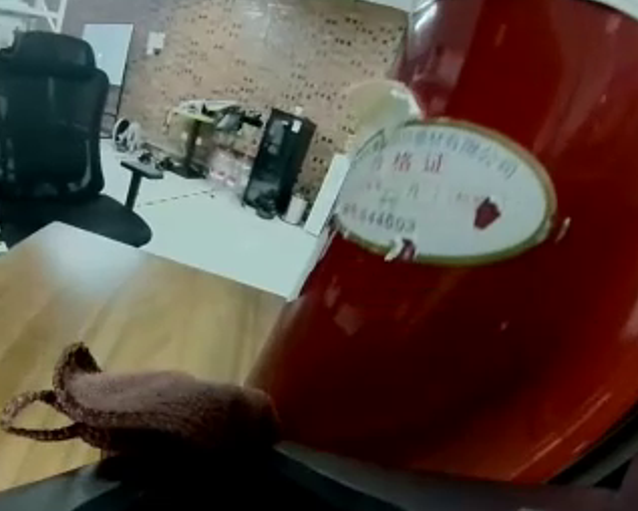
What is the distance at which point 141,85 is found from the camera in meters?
3.37

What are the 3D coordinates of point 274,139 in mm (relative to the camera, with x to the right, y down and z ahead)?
(-426, -1228, 3130)

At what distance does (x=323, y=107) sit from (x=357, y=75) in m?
0.48

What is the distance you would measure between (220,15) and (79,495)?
169.72 inches

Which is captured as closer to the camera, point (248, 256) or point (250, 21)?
point (248, 256)

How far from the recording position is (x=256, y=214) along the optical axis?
3185mm

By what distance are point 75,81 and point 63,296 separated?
1.16 meters

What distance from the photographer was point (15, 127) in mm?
696

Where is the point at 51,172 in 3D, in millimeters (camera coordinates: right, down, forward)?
(-1009, -358, 872)

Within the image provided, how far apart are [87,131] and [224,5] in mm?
3202

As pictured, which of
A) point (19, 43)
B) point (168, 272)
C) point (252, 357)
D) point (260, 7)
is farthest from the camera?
point (260, 7)

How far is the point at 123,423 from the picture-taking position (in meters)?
0.07

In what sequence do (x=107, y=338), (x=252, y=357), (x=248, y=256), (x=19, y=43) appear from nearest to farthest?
1. (x=107, y=338)
2. (x=252, y=357)
3. (x=19, y=43)
4. (x=248, y=256)

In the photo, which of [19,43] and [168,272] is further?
[19,43]

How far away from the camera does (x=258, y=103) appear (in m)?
3.27

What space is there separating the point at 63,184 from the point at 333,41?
3.06m

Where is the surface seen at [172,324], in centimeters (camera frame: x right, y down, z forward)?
(-14.7, 7.1, 27.9)

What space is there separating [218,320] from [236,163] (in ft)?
10.70

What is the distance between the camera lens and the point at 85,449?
0.445ft

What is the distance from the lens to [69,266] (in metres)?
0.27

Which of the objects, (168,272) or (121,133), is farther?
(121,133)

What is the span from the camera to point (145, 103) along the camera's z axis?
135.16 inches

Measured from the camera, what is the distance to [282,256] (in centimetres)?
252.4
